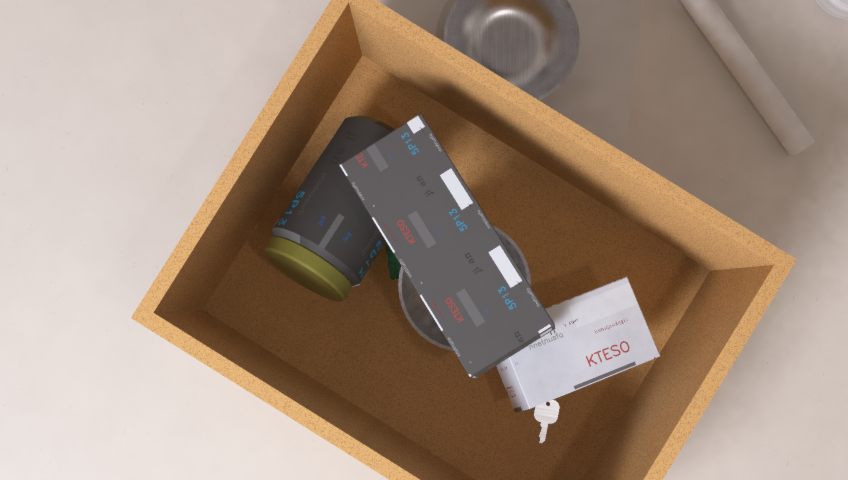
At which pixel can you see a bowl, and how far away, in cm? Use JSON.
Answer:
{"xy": [517, 40], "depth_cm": 119.5}

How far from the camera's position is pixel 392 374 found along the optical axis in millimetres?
1183

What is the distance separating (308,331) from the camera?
1185 mm

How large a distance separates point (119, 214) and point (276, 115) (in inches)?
11.18

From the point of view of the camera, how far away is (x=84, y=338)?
1188mm

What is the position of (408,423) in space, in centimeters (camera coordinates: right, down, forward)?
(-1.4, 16.7, 118.2)

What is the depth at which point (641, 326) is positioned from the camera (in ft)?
3.474

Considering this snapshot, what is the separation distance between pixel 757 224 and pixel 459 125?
28.9 centimetres

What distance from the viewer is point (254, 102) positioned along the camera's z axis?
119.7 centimetres

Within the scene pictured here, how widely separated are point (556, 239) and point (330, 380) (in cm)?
24.3

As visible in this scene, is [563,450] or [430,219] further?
[563,450]

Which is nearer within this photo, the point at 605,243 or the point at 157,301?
the point at 157,301

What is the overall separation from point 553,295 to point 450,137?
0.567 feet

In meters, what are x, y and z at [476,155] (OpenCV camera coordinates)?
(0.048, -0.078, 1.192)

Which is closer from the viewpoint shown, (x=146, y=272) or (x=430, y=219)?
(x=430, y=219)

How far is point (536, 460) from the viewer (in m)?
1.180

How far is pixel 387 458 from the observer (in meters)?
0.968

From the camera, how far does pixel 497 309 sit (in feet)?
3.206
